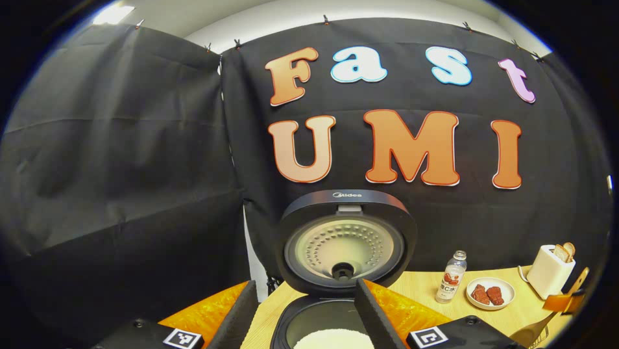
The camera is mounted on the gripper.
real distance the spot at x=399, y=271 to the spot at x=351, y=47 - 0.993 m
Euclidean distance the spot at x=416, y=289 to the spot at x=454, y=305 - 0.160 m
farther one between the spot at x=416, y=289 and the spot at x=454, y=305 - The spot at x=416, y=289
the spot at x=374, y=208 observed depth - 0.261 m
